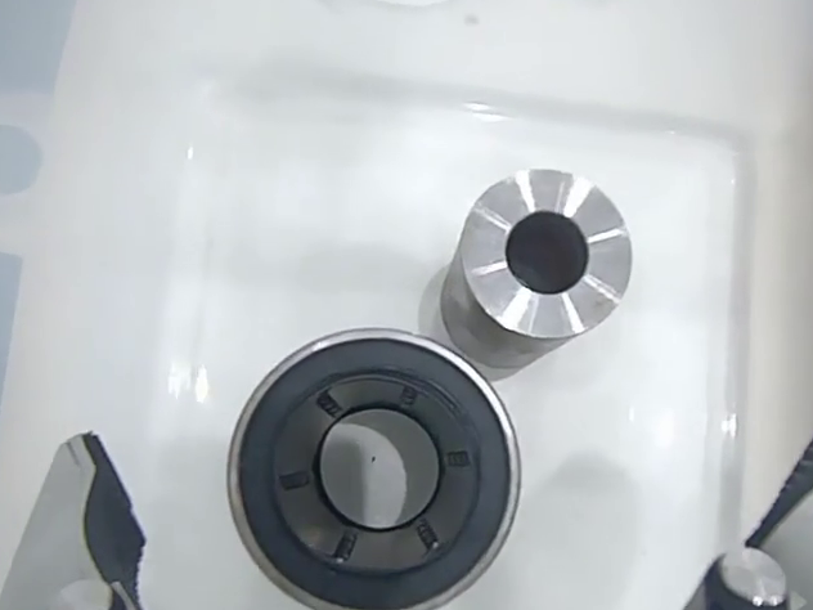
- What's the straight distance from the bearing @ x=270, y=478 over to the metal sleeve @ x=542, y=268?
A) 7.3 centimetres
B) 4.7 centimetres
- A
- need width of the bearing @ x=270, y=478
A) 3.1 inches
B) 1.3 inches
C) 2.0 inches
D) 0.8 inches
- C
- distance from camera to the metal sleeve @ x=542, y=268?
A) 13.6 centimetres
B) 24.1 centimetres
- A
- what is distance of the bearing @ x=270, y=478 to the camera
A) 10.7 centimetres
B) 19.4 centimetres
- A
